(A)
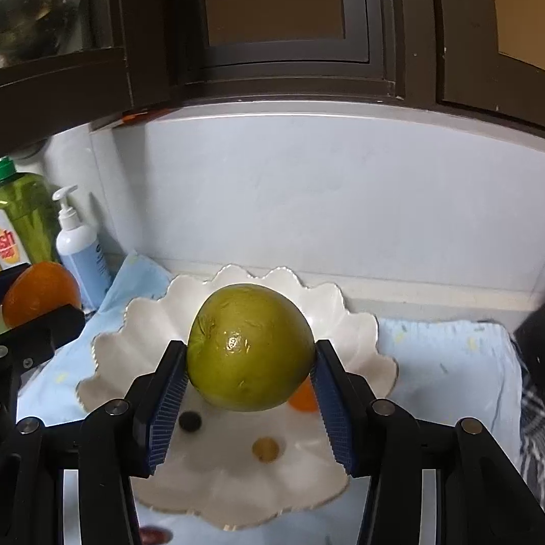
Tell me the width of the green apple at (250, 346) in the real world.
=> 4.5 centimetres.
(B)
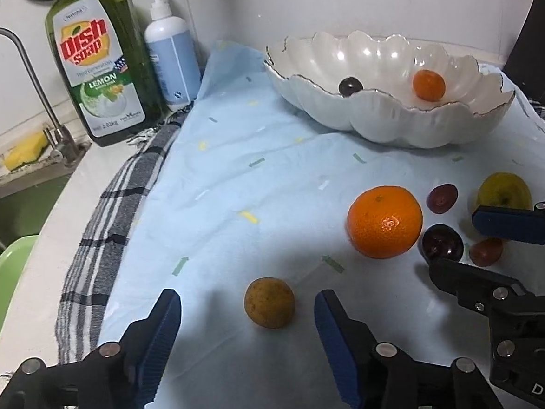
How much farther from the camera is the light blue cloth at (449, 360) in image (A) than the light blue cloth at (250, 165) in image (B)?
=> 4.8 centimetres.
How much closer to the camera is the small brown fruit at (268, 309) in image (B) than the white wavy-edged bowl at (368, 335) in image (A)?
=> 14.8 centimetres.
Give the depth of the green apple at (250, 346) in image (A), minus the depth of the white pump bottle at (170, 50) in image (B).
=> -20.6 centimetres.
